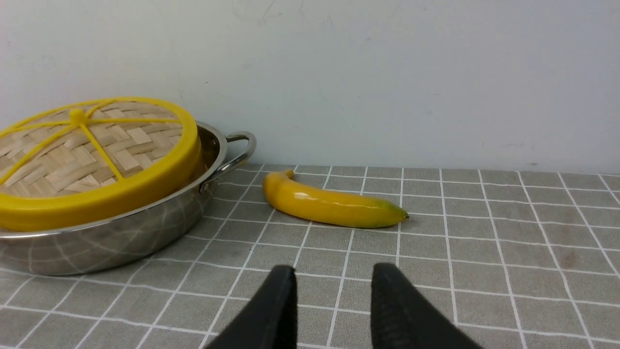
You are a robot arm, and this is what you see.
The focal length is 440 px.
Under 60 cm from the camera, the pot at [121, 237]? yes
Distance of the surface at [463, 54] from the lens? Roughly 51.5 cm from the viewpoint.
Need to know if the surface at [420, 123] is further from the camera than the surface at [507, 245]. yes
